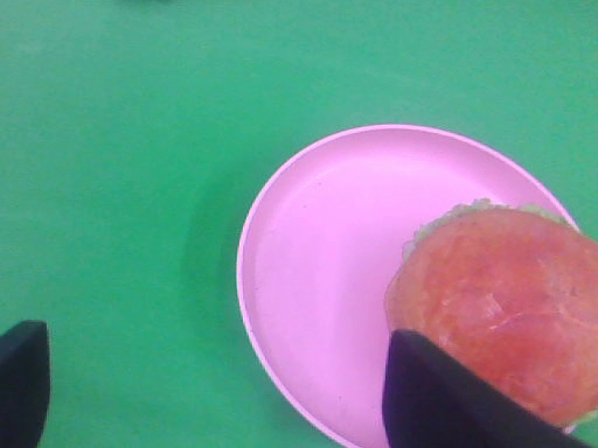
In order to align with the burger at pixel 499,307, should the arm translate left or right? right
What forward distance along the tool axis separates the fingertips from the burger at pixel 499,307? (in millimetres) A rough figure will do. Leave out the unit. 115
